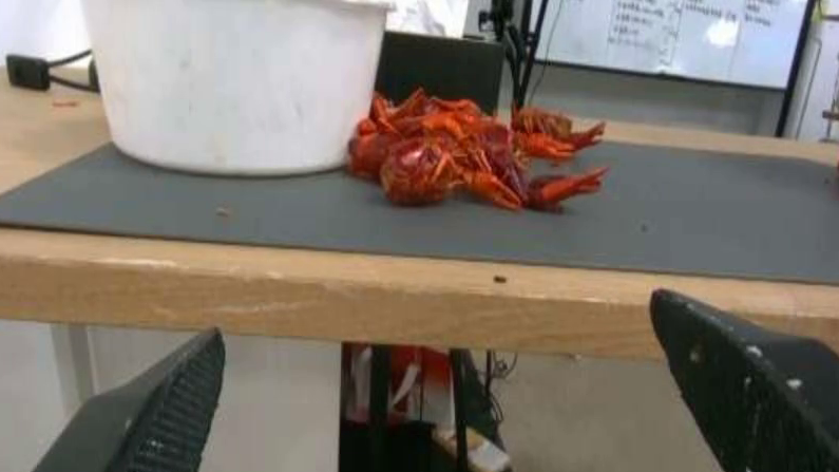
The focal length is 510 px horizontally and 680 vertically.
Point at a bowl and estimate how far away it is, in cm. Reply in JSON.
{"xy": [222, 71], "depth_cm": 29.9}
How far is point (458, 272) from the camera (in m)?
0.232
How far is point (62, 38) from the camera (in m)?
0.782
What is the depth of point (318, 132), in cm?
33.9
